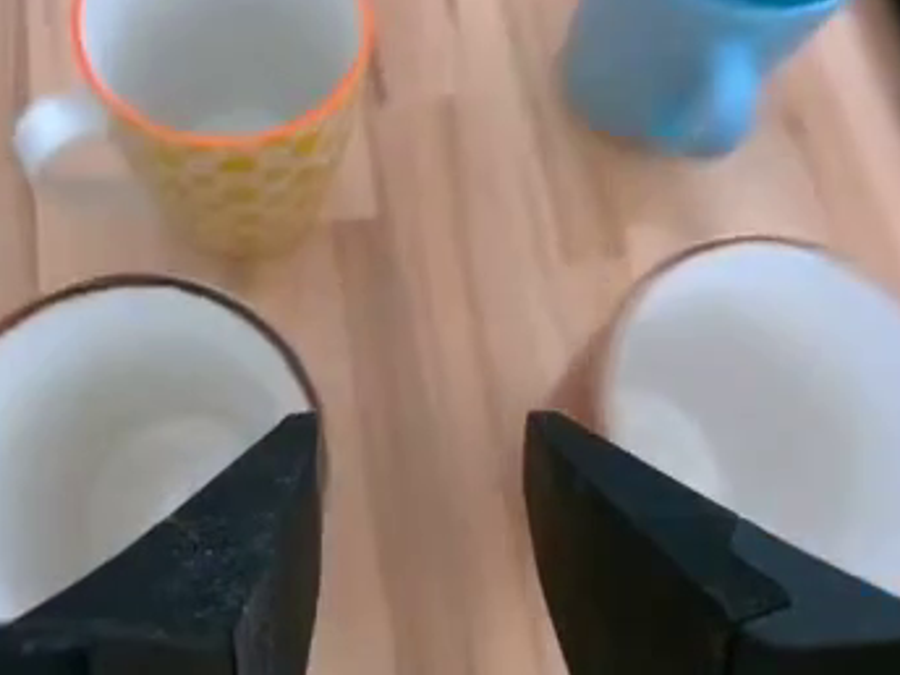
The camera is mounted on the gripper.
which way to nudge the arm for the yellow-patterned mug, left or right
left

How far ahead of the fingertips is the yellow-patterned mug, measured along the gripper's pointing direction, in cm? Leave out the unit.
20.0

